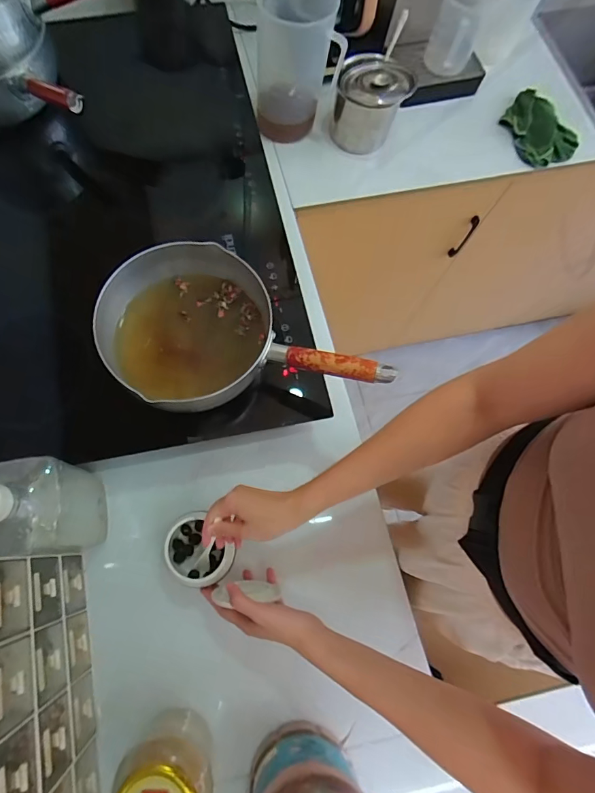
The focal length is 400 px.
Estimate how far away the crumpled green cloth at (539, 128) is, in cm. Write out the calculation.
Endpoints: (516, 95), (568, 161)
True size ≈ 17.5 cm
Apparent size = √((568 - 516)² + (161 - 95)²) = 84 px
Distance from the camera = focal length × true size / apparent size = 400 × 17.5 / 84 = 83.3 cm
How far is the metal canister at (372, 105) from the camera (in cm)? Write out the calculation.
Endpoints: (392, 58), (339, 149)
True size ≈ 20.9 cm
Apparent size = √((392 - 339)² + (149 - 58)²) = 105 px
Distance from the camera = focal length × true size / apparent size = 400 × 20.9 / 105 = 79.6 cm
